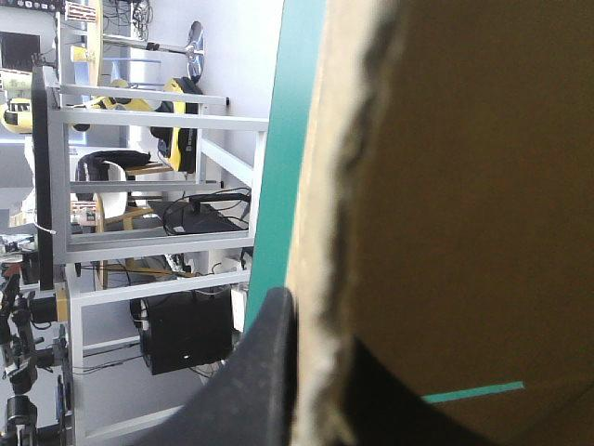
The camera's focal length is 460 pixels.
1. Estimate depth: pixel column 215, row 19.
about 295cm
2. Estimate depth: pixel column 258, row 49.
about 242cm
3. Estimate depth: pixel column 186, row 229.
about 222cm
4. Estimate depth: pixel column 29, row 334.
about 194cm
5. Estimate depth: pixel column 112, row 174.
about 342cm
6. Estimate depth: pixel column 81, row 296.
about 181cm
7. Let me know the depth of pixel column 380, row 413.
about 6cm
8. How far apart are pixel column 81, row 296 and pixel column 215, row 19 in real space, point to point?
about 193cm
